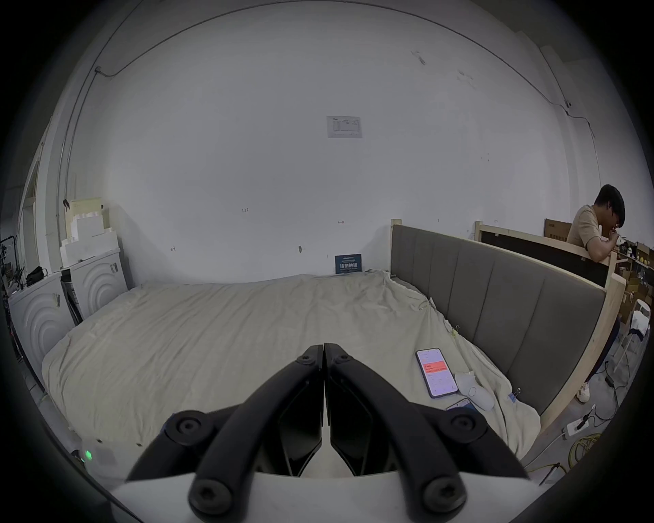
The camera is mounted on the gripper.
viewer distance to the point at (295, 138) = 104.7 centimeters
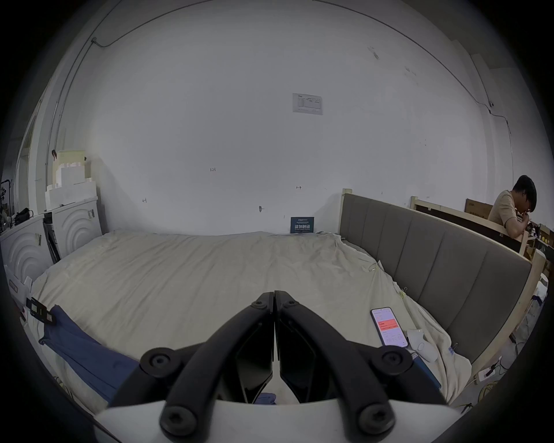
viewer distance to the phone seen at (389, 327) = 33.7 centimeters
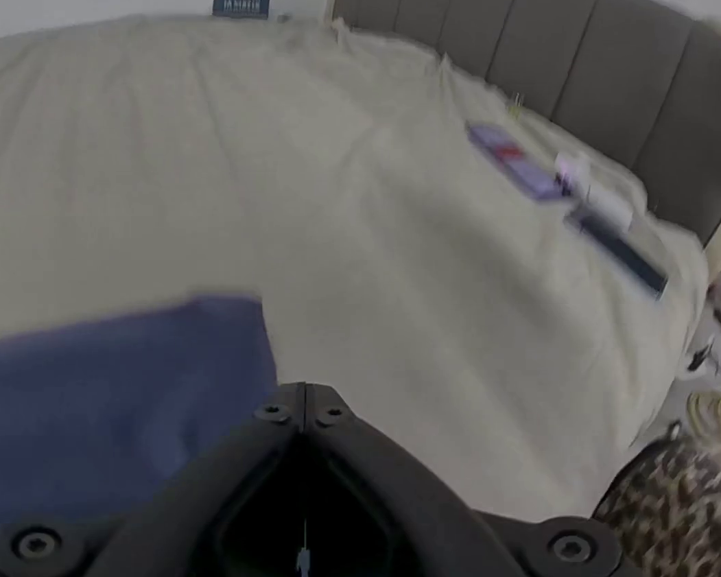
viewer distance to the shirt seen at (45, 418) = 14.3 centimeters
